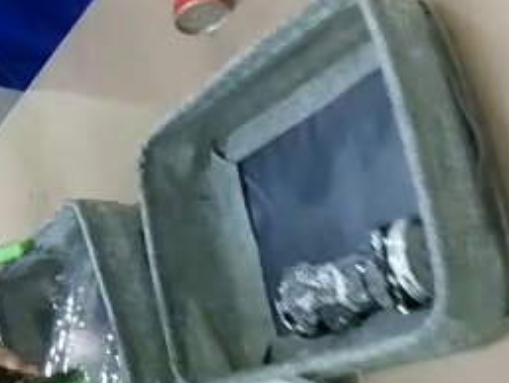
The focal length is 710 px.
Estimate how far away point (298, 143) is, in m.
0.56
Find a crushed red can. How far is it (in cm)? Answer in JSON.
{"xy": [202, 8], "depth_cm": 62.6}
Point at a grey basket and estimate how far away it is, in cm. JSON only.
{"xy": [216, 354], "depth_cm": 59.2}
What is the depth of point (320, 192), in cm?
54.5
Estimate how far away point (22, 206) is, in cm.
110.9
